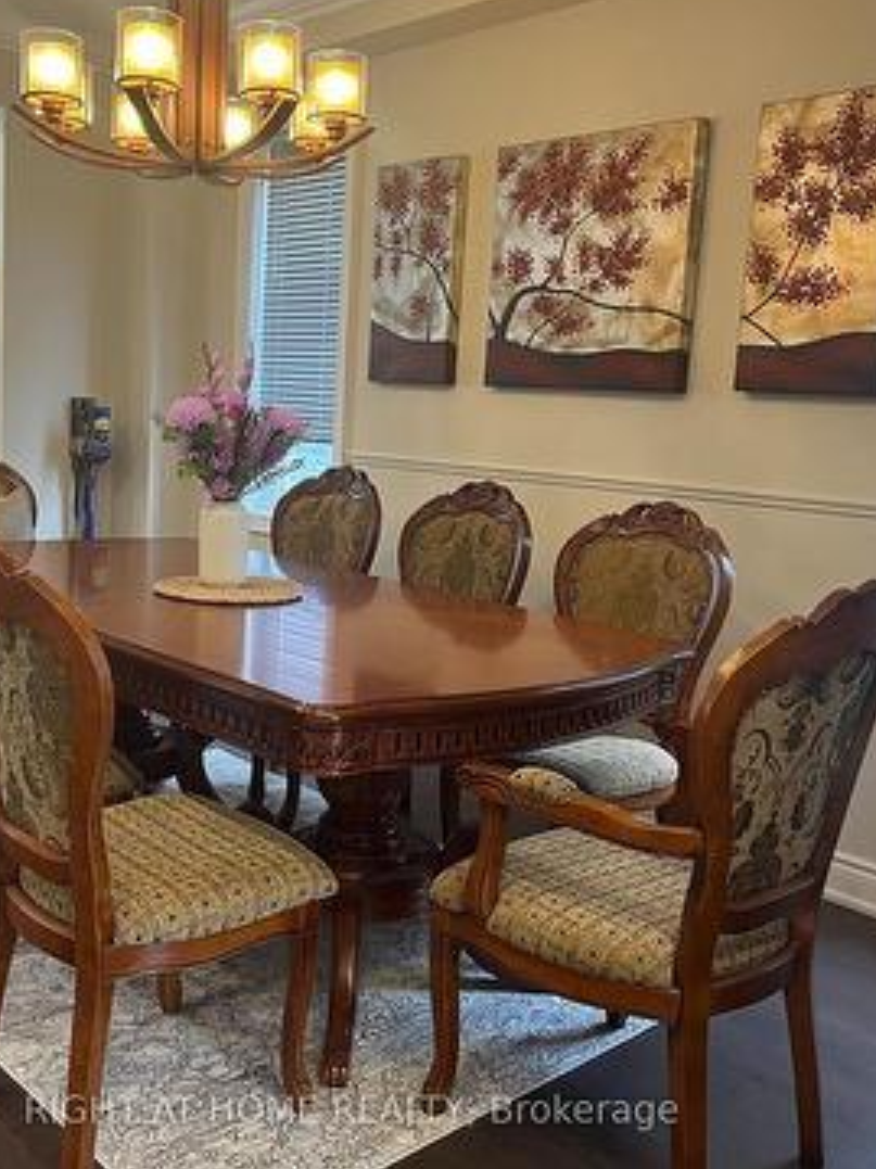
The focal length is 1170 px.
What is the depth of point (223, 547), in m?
2.98
